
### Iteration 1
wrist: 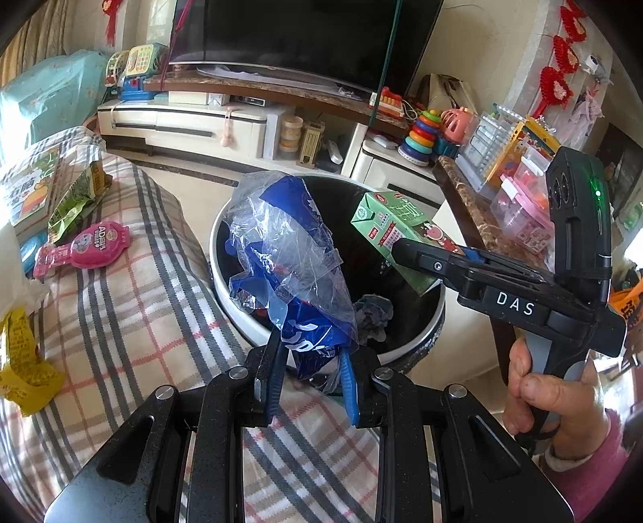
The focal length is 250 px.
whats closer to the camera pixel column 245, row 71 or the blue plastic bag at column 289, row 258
blue plastic bag at column 289, row 258

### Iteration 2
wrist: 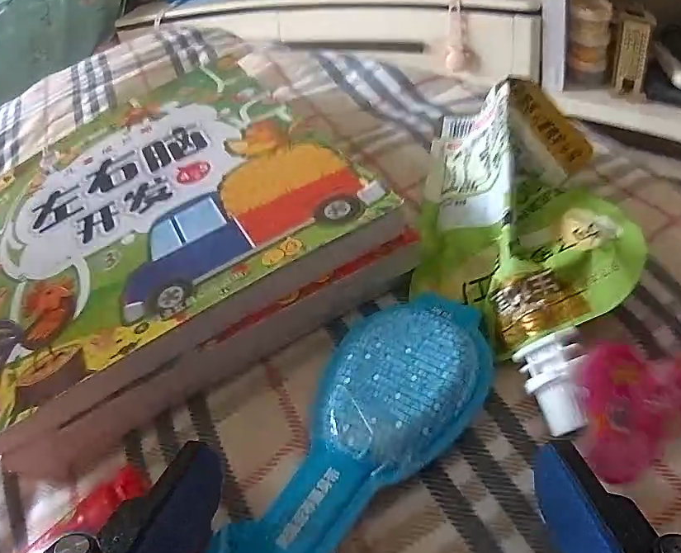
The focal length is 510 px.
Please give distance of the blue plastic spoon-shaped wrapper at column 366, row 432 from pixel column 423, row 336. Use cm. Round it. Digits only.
3

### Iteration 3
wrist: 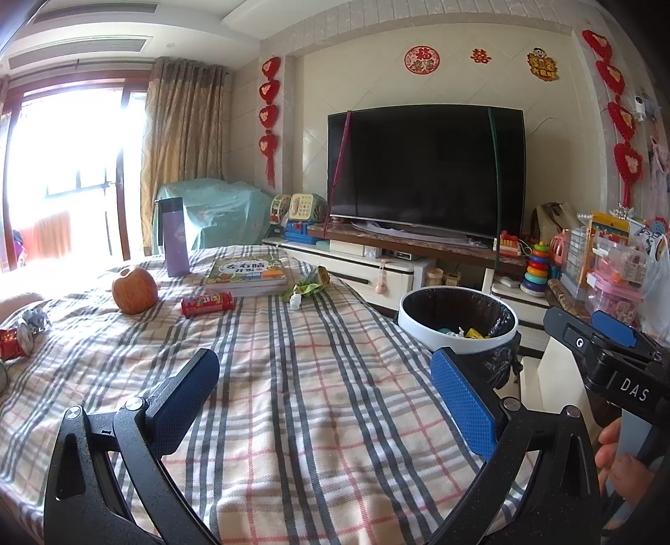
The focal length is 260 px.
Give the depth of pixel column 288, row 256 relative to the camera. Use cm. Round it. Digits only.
72
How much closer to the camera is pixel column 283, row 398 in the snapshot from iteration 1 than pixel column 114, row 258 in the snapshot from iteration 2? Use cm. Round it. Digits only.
3
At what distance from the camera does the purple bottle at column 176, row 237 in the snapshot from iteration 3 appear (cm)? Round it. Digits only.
55
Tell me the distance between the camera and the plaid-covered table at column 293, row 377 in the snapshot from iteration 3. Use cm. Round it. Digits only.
27
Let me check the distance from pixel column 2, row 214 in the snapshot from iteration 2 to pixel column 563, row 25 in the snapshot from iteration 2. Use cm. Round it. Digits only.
100
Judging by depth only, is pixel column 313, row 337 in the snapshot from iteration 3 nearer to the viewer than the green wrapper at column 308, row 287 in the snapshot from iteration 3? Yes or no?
Yes
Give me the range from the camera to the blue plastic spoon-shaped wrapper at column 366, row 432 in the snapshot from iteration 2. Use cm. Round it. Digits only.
13
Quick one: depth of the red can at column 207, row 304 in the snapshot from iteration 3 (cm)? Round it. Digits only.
40
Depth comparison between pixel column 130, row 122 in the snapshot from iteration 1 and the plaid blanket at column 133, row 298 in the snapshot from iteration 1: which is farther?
pixel column 130, row 122 in the snapshot from iteration 1
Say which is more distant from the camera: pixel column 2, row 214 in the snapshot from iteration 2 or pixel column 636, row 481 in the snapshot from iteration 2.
pixel column 2, row 214 in the snapshot from iteration 2
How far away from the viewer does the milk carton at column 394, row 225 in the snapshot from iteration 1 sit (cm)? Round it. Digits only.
17
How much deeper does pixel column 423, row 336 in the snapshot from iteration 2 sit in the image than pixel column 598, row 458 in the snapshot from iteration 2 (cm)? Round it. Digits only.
3
